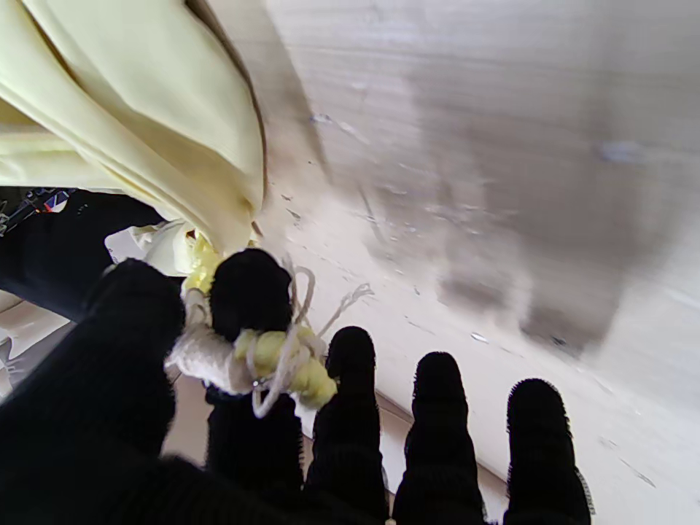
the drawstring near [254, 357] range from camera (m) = 0.09
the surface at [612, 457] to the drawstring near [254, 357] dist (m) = 0.20
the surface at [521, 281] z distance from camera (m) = 0.13
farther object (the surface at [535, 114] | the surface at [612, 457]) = surface at [612, 457]
